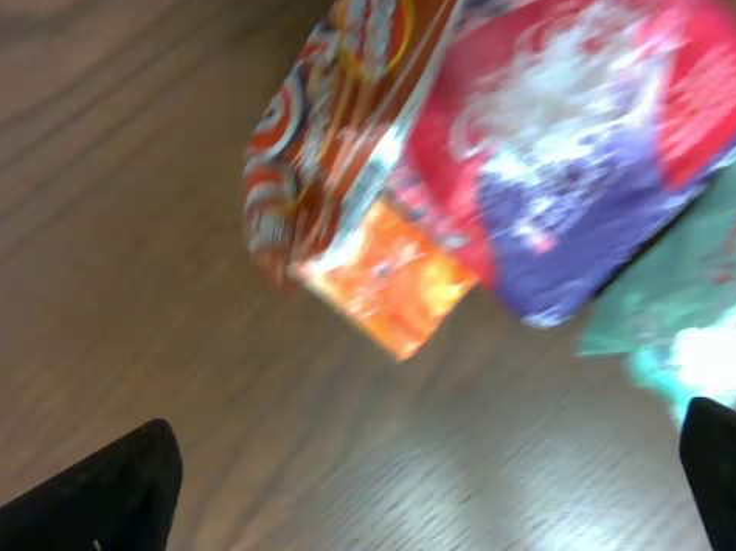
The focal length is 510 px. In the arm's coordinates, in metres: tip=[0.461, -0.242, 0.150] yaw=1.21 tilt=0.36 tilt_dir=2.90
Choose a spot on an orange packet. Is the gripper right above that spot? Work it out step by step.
Orange packet: at (398, 284)
Going straight down, the gripper lands at: (430, 327)
Error right in the picture ≈ -0.015 m
Error up in the picture ≈ 0.019 m
Picture right, in the arm's axes = (cos(yaw), sin(yaw)) = (cos(1.21), sin(1.21)) = (0.353, 0.936)
Picture up, in the arm's axes = (-sin(yaw), cos(yaw)) = (-0.936, 0.353)
Move = error right * picture right + error up * picture up = -0.015 * (0.353, 0.936) + 0.019 * (-0.936, 0.353) = (-0.023, -0.007) m
Target = tip + move = (0.461, -0.242) + (-0.023, -0.007) = (0.438, -0.249) m
Length of the move = sqrt((-0.023)^2 + (-0.007)^2) = 0.024 m
Lined up (within 0.02 m)? 0.024 >= 0.02, so no
